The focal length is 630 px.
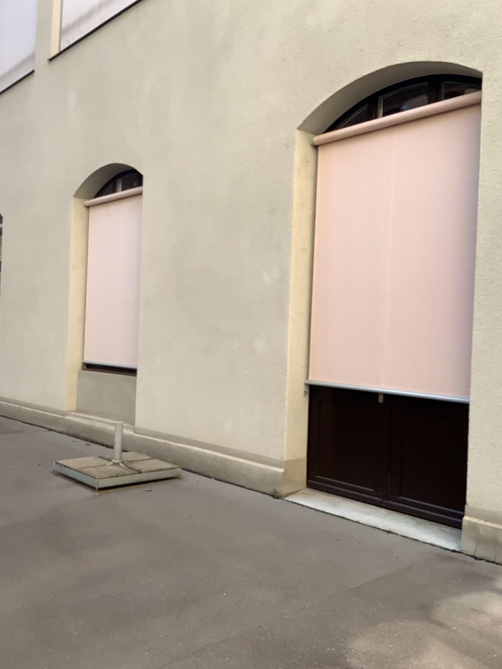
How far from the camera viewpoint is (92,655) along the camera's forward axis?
2681mm

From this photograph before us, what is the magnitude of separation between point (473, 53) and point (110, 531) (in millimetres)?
3995

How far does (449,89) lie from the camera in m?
4.65

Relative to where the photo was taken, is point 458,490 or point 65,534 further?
point 458,490

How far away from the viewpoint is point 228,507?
16.2ft

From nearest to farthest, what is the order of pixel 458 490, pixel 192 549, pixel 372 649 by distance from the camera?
pixel 372 649, pixel 192 549, pixel 458 490

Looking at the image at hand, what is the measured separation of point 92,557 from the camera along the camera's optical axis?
3782 millimetres

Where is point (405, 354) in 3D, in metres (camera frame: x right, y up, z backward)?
(1.17, -0.15, -4.79)

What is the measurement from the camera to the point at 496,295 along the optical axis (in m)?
4.00

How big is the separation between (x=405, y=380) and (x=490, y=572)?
1.48m

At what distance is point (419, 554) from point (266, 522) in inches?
44.2

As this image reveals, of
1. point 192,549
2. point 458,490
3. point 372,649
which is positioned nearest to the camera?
point 372,649

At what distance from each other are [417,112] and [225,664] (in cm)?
395

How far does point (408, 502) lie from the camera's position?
15.7 ft

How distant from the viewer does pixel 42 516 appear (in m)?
4.51

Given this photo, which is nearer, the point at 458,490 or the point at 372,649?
the point at 372,649

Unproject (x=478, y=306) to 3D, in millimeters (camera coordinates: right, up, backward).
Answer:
(1470, 176, -4064)

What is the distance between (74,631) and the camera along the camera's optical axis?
288cm

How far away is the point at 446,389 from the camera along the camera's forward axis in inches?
176

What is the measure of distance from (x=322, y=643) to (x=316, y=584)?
2.19 feet

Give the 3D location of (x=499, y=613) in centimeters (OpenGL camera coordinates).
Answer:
(126, -142, -317)

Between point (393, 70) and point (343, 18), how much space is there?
2.28 feet
